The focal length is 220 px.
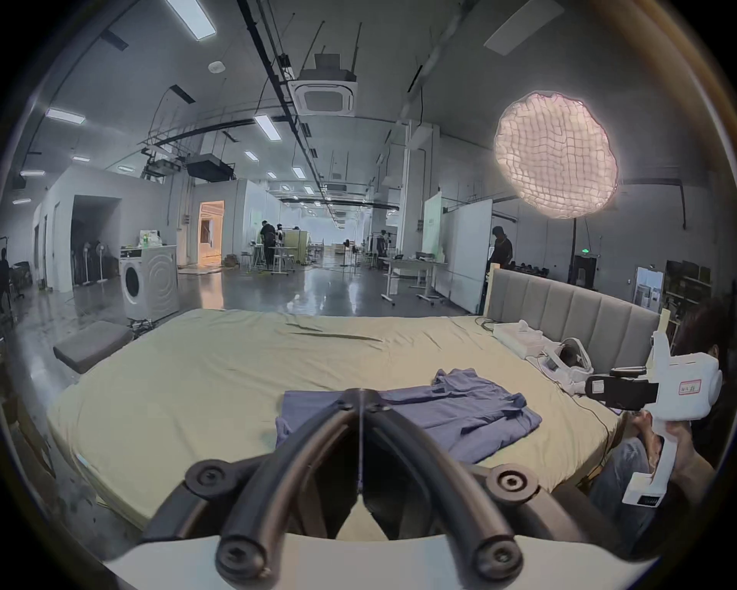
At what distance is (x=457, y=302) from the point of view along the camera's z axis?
3.639m

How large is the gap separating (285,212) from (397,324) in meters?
7.048

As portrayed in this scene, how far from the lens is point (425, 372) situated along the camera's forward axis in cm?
70.3

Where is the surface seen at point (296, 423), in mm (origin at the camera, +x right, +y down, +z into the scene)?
(-161, 285, 415)

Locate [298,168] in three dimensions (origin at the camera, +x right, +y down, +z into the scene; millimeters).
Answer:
(-2434, -4404, 6445)

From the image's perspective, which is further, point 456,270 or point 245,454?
point 456,270

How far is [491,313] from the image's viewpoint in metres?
1.357

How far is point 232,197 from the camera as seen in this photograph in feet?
18.786

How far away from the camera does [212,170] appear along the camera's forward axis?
4.873m

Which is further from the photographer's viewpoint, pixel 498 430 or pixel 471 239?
pixel 471 239

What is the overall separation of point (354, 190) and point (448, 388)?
7.879m

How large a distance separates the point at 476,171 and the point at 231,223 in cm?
849.6

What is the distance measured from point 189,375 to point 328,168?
8.099 metres

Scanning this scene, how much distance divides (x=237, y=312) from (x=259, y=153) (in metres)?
7.290

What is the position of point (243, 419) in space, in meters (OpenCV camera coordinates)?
(-0.290, 0.287, 0.399)

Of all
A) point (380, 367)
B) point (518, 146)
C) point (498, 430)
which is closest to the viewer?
point (498, 430)

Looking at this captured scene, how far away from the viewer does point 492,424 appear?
0.432 m

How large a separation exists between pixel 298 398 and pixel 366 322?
676 millimetres

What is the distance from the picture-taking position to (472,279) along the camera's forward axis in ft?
10.323

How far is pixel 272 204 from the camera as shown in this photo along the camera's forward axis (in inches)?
266.83

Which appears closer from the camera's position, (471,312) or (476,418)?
(476,418)

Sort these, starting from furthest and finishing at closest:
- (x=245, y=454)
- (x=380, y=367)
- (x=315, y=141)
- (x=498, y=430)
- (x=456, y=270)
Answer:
(x=315, y=141) > (x=456, y=270) > (x=380, y=367) > (x=498, y=430) > (x=245, y=454)

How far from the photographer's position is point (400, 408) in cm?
50.8
